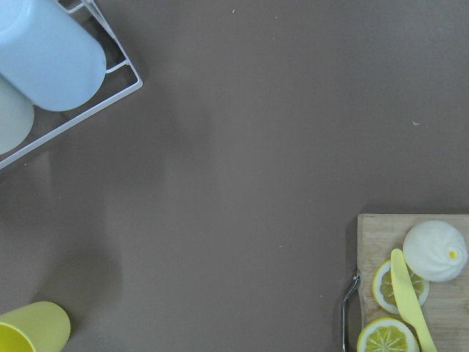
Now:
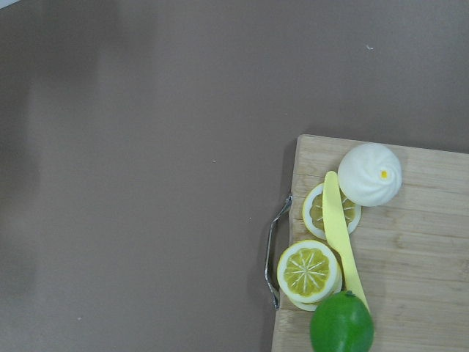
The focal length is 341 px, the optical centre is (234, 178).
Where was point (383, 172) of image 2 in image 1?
[451, 253]
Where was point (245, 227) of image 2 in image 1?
[317, 306]
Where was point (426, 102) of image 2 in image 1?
out of view
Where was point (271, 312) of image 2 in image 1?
out of view
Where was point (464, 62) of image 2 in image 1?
out of view
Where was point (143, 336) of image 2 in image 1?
out of view
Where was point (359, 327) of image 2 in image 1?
out of view
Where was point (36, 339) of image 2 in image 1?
out of view
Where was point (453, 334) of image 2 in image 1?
out of view
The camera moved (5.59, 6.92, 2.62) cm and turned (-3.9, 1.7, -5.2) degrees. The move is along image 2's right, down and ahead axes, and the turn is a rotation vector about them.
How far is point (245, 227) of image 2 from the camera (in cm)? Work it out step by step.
Same point in image 1: (317, 306)
Lens distortion: small
Without the rotation = (317, 306) rotated by (3.9, -1.7, 5.2) degrees = (294, 286)
Disparity in y = 286 − 227 = 59 px
Pixels from centre = 286 − 178 = 108 px
Depth = (focal length × move down − pixels from centre × move ahead) / disparity = (341 × 6.92 − 108 × 2.62) / 59 = (2359.72 − 282.96) / 59 = 2076.76 / 59 = 35.2 cm
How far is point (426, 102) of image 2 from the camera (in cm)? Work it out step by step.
Same point in image 1: out of view, so can't triangulate
Estimated depth ≈ 36.4 cm
